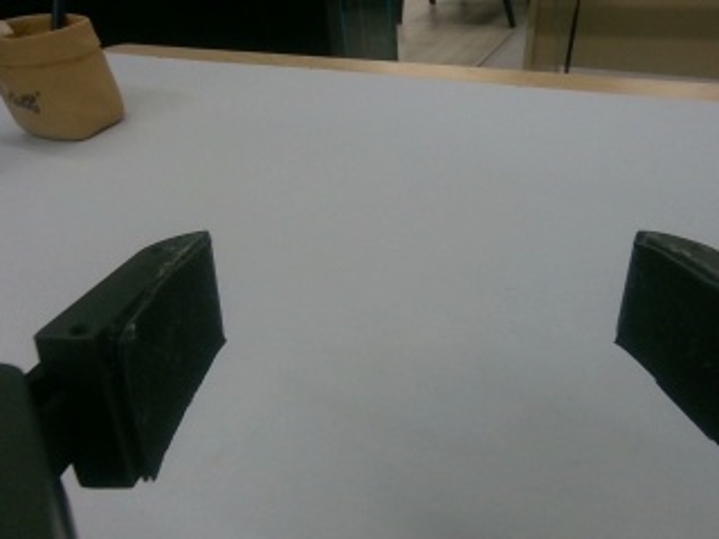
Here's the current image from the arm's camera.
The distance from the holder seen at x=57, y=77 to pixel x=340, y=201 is 24.3 cm.
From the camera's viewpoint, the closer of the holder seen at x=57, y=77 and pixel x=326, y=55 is the holder seen at x=57, y=77.
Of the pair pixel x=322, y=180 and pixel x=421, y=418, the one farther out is pixel x=322, y=180.
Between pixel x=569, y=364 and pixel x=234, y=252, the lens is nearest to pixel x=569, y=364.
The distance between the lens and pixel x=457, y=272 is 22.5 cm.
